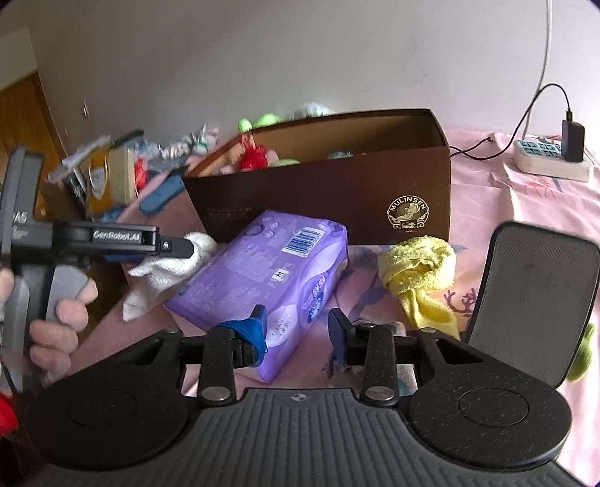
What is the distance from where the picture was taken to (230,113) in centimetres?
82.8

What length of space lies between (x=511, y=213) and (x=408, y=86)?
0.439 metres

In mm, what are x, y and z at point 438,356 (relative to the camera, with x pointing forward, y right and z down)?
(68, 40, 32)

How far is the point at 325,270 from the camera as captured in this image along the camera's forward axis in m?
0.234

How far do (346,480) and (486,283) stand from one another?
0.399 ft

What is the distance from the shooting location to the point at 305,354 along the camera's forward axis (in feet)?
0.710

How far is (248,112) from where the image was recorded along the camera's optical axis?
0.799 meters

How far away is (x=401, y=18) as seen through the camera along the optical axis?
0.450 metres

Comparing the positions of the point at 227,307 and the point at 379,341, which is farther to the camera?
the point at 227,307

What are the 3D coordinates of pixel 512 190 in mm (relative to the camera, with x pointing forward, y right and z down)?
(312, 307, -77)

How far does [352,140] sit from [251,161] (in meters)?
0.185

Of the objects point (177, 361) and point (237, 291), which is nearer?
point (177, 361)

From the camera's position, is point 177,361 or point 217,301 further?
point 217,301

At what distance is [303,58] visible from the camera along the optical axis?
620mm

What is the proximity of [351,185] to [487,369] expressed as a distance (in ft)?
0.729

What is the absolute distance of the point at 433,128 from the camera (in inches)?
13.23

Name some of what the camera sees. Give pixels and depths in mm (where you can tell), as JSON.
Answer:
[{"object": "dark phone stand", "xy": [533, 300], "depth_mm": 100}, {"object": "power strip", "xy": [551, 165]}]

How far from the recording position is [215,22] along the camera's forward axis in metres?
0.625
